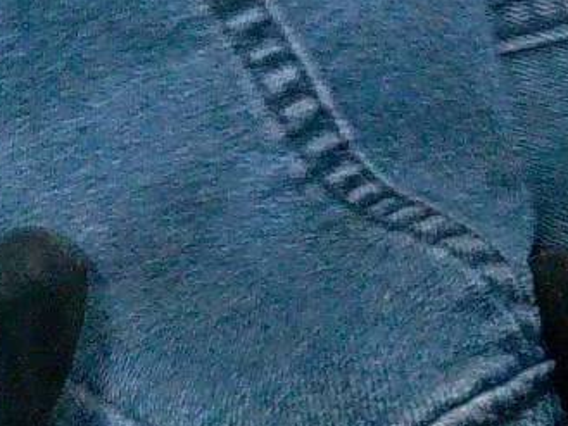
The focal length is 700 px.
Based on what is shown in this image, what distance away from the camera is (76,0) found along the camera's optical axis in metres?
0.103

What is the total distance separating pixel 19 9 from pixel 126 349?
53mm

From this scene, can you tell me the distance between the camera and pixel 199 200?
4.09 inches

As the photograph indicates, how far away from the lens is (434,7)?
0.342 ft

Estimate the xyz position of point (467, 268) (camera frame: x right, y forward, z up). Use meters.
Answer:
(0.024, 0.094, -0.007)

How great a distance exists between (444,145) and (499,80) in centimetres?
1.5

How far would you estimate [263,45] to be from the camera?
104mm

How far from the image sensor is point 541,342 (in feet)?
0.292

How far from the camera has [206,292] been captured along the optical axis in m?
0.100

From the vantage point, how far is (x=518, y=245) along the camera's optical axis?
100mm

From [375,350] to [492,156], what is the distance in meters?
0.036

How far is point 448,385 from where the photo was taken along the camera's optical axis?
0.270ft

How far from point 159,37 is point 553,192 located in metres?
0.064

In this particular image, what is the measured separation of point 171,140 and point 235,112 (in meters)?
0.010

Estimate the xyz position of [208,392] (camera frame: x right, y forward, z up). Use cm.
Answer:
(-1.0, 9.3, -2.4)

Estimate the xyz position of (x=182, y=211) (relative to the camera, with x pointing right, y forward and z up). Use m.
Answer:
(-0.015, 0.104, 0.000)

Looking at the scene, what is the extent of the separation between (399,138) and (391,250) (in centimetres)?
1.7

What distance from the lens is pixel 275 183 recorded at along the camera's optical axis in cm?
10.4
